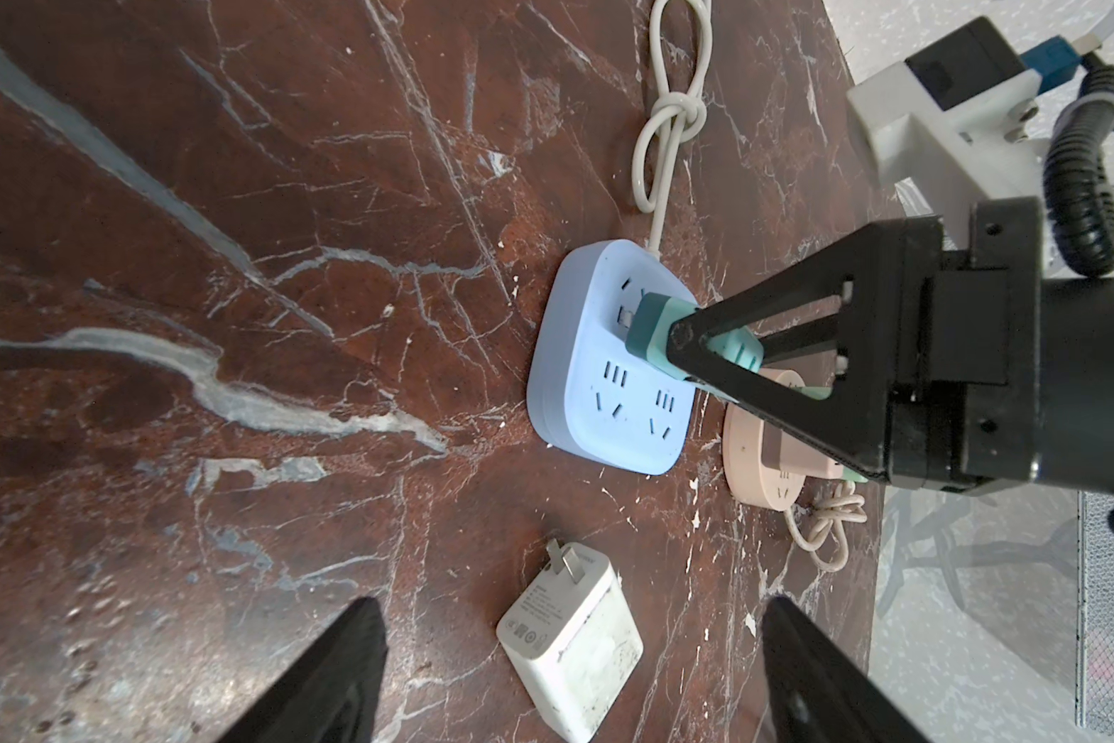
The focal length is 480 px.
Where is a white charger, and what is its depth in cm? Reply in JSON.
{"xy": [569, 637], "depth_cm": 20.3}
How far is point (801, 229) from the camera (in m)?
0.457
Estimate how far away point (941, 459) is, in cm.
12.9
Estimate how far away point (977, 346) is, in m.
0.113
